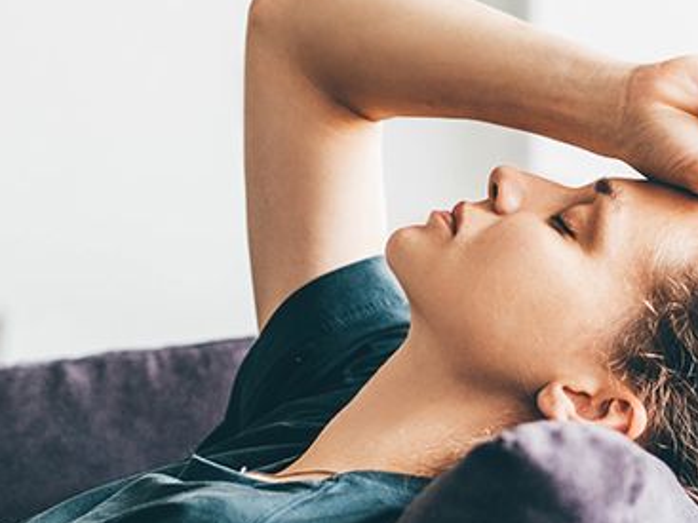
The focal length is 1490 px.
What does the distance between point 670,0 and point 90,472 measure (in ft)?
6.35

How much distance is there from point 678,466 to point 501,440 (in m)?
0.43

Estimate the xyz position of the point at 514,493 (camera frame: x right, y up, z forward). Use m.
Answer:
(0.08, -0.11, 0.69)

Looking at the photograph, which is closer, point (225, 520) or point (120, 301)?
point (225, 520)

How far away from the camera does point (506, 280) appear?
44.9 inches

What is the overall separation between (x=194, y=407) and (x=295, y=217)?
21 cm

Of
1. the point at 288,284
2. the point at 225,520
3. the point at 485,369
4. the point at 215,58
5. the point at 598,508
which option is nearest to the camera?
the point at 598,508

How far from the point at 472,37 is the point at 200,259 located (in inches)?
76.1

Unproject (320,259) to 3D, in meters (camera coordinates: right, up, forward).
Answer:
(-0.03, 0.00, 1.43)

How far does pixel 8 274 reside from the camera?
10.4 ft

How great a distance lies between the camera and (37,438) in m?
1.36

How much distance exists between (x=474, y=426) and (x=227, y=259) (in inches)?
81.6

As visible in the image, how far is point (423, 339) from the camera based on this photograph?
3.89ft

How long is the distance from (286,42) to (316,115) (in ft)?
0.28

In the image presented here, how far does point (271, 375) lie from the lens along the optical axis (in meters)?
1.36

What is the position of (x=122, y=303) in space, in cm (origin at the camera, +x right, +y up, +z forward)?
(-49, -9, 320)

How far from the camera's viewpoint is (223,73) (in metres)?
3.16

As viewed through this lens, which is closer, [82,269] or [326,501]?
[326,501]

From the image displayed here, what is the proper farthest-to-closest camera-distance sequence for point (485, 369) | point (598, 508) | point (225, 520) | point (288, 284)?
point (288, 284) → point (485, 369) → point (225, 520) → point (598, 508)

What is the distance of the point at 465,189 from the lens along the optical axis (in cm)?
316

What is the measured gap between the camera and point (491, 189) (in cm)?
125

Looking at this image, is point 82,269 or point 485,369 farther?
point 82,269

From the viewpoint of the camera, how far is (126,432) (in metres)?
1.38
